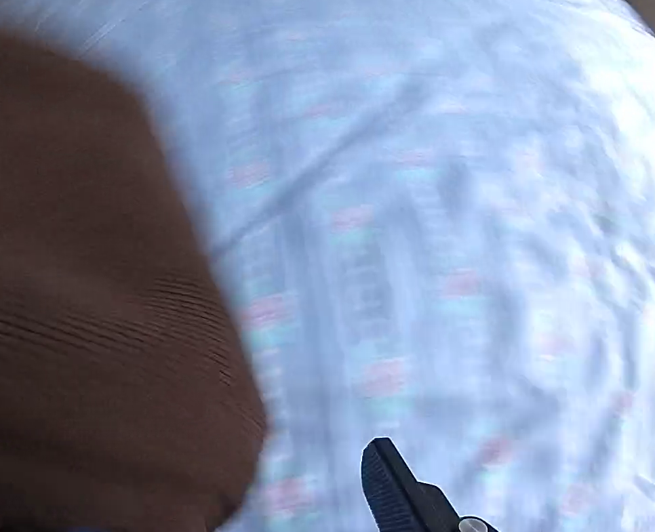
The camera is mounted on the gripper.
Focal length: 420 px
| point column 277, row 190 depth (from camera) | 0.239 m |
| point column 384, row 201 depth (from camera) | 0.242 m |
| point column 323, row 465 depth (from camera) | 0.176 m |
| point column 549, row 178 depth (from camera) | 0.271 m |
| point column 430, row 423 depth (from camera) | 0.188 m |
